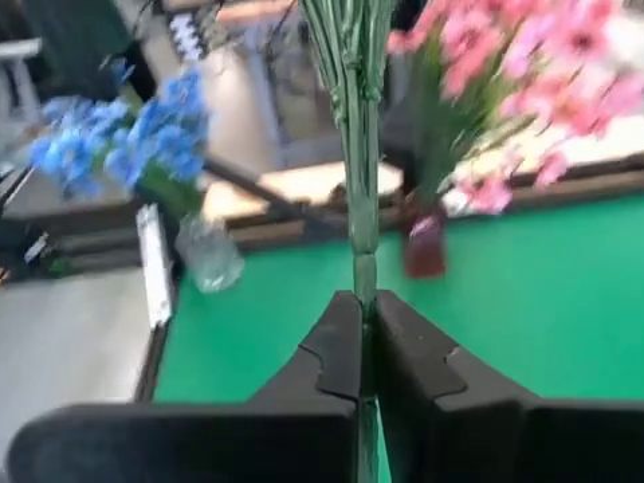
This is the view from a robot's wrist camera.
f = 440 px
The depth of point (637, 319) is 47cm.
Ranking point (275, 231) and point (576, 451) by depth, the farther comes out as point (275, 231).
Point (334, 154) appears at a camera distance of 198cm.
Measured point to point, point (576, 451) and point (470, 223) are 62cm apart.
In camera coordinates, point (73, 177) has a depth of 42cm.
